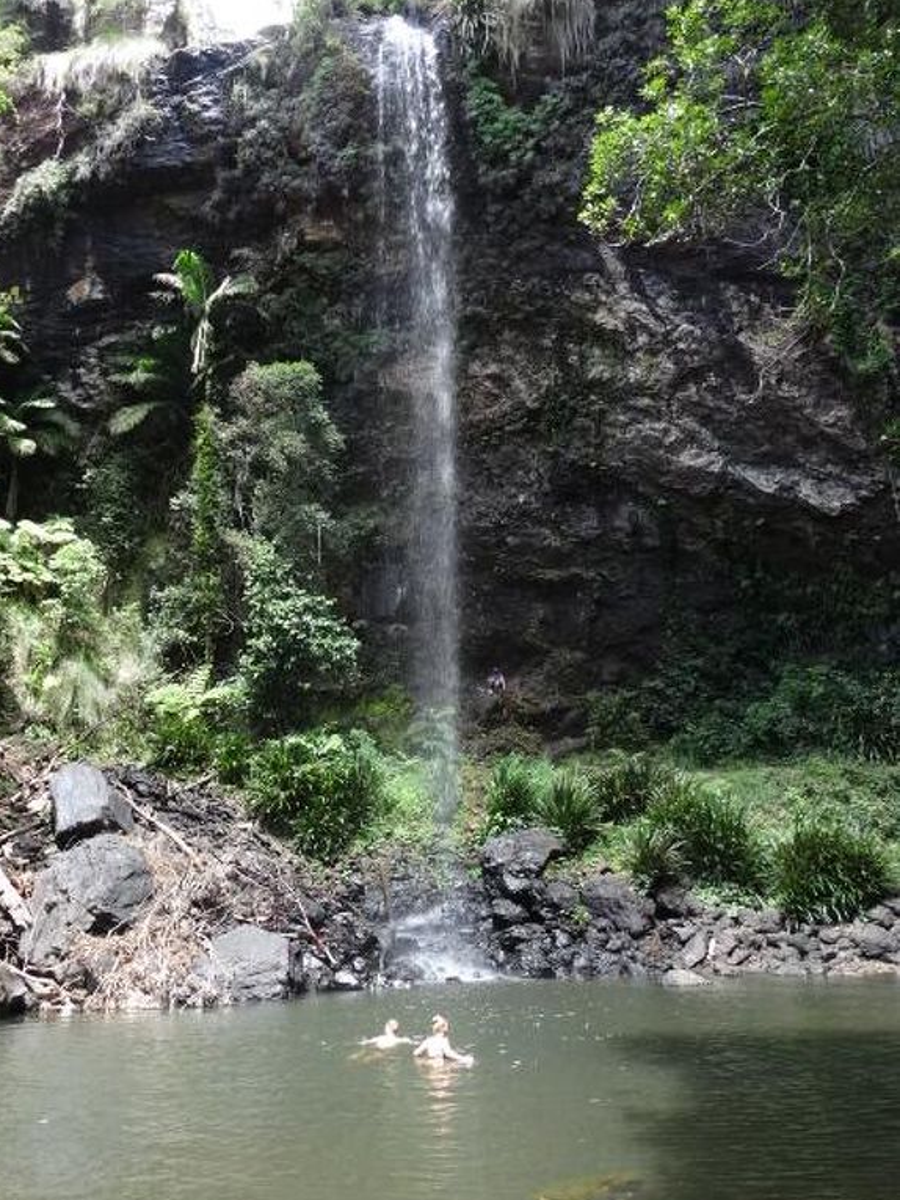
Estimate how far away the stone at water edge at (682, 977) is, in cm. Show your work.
Edge pixels: (662, 977), (708, 979)
Physical size ≈ 39.1 cm
Size in the image = √((708 - 662)² + (979 - 977)²) = 46 px
Focal length ≈ 1130 px
Distance from the camera = focal length × physical size / size in the image = 1130 × 39.1 / 46 = 960.5 cm
